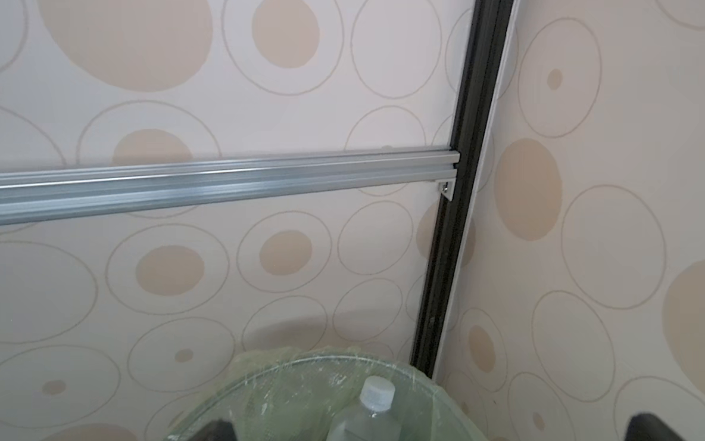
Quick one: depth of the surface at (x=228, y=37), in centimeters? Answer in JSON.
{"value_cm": 36.2}
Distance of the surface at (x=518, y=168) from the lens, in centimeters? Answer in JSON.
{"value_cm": 41.5}
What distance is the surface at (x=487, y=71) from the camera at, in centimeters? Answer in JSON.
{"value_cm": 42.5}
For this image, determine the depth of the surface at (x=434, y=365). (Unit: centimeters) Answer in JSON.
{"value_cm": 63.3}
